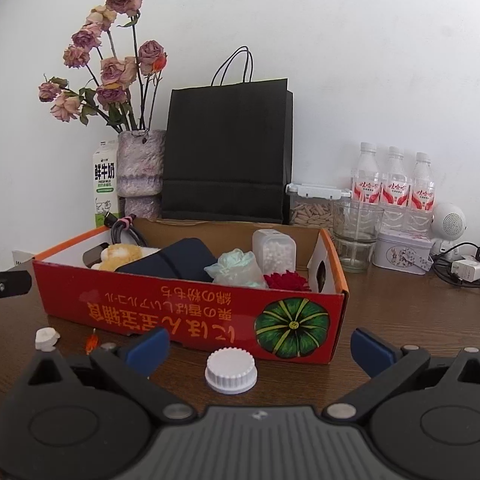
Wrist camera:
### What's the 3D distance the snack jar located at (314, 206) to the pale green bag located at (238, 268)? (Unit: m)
0.260 meters

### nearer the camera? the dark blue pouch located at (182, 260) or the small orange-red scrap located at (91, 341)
the small orange-red scrap

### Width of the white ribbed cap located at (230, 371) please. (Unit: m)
0.040 meters

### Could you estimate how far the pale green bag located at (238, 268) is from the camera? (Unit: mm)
285 millimeters

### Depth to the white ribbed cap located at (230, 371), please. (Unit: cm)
19.6 centimeters

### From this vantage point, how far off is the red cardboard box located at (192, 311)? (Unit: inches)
8.7 inches

